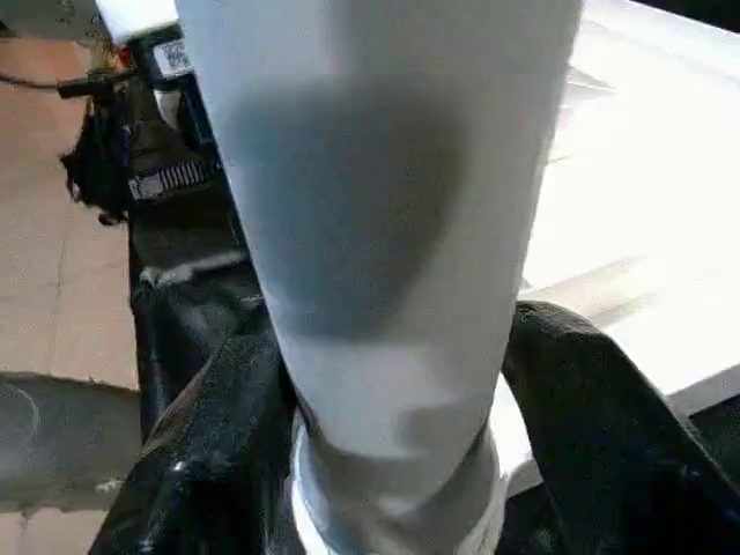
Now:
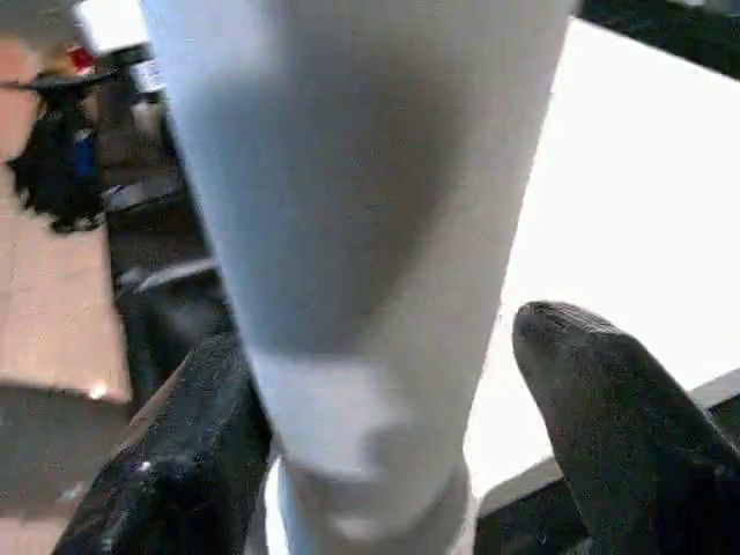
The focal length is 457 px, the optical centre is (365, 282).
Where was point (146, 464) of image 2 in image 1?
on the gripper
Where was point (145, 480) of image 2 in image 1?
on the gripper
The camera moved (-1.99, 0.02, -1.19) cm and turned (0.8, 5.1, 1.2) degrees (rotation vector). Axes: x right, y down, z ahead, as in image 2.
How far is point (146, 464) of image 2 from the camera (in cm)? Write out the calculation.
Match in image 1: it moves with the camera, so can't triangulate
Estimated depth ≈ 6.1 cm
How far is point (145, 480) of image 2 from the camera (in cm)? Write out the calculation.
Match in image 1: it moves with the camera, so can't triangulate
Estimated depth ≈ 5.9 cm
